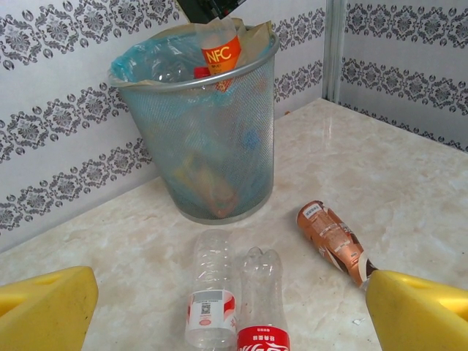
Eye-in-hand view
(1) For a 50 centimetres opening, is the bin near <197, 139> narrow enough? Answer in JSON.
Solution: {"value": true}
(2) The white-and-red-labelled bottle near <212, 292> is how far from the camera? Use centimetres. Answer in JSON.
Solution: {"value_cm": 37}
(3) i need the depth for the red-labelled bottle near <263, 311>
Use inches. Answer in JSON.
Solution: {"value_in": 14}
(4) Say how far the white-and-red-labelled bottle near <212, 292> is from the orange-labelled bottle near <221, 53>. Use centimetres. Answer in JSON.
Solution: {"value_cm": 32}
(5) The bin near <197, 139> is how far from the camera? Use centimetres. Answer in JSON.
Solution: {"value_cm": 40}
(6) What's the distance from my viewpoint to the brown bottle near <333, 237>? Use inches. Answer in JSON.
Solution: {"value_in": 16}
